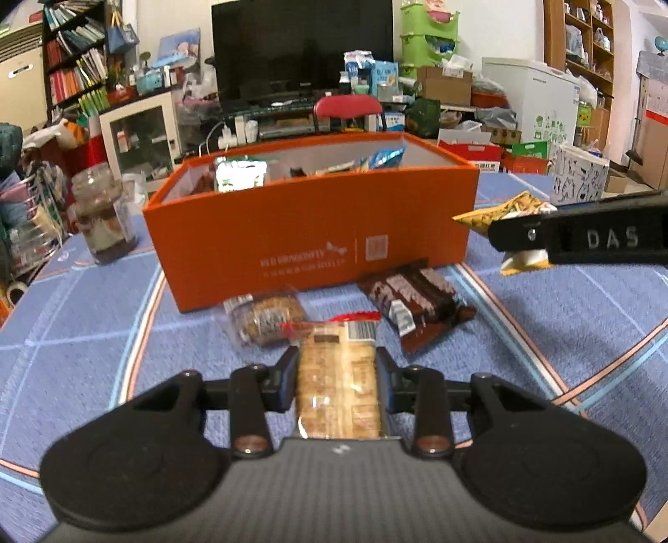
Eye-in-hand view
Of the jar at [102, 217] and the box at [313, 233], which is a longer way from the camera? The jar, I'd say.
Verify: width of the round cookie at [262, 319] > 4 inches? no
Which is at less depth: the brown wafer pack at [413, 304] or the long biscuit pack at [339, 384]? The long biscuit pack is nearer.
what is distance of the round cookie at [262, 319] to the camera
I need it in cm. Close to 21.7 centimetres.
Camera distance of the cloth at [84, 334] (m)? Maybe 0.231 metres.
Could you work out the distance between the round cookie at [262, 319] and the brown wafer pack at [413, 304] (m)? About 0.110 metres.
